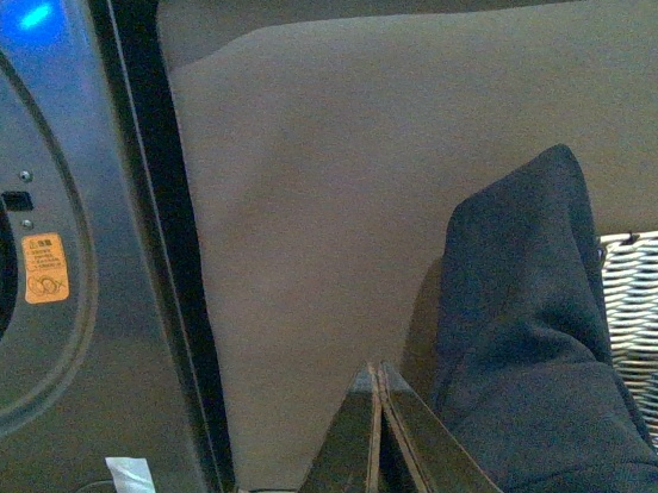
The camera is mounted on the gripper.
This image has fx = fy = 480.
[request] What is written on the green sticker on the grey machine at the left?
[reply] The sticker on the machine is orange, not green, and its writing is too small to read.
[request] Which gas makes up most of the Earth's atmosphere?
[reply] Nitrogen
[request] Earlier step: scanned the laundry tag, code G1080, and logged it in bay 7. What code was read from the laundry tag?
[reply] The laundry tag's code was G1080.
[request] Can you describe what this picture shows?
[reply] A gripper points toward a plain grey-brown surface, with a grey machine front with a round rim on the left and a dark cloth draped by a pale woven basket on the right.
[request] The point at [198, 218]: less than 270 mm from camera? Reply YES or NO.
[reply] NO
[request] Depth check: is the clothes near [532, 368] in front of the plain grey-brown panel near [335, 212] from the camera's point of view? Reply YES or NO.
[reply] YES
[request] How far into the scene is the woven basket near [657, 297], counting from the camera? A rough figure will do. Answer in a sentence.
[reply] It's 396 mm away.
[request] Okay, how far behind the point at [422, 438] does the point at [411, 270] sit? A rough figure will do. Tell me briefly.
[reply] Around 317 mm, I think.
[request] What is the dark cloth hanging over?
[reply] A pale woven basket
